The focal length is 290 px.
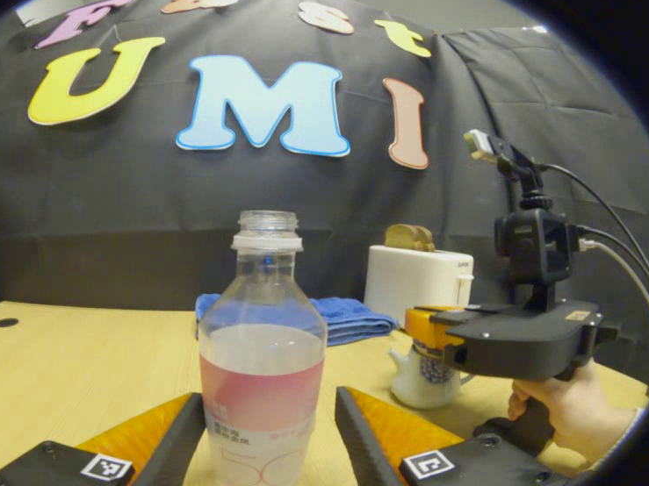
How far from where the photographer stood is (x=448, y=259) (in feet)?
1.45

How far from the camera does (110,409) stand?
6.35 inches

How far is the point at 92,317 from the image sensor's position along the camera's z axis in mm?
376

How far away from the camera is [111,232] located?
43.3 cm

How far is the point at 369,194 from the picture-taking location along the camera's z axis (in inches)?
24.27

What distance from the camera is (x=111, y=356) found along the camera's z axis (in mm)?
261

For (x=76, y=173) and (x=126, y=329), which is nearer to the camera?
(x=126, y=329)

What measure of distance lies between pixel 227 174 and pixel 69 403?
1.643ft

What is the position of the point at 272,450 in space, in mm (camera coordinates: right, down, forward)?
(-19, 114, 99)

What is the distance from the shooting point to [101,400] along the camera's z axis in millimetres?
168

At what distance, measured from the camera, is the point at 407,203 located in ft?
2.14

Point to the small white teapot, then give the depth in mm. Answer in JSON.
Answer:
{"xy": [422, 383], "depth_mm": 234}

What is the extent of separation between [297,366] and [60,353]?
0.38 meters

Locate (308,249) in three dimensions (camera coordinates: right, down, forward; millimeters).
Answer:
(-32, 15, 567)

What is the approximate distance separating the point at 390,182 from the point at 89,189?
66.0 cm

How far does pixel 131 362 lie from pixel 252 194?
0.40m

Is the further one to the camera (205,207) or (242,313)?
(205,207)

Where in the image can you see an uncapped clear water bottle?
(263, 390)

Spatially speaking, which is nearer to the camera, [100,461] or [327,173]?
[100,461]
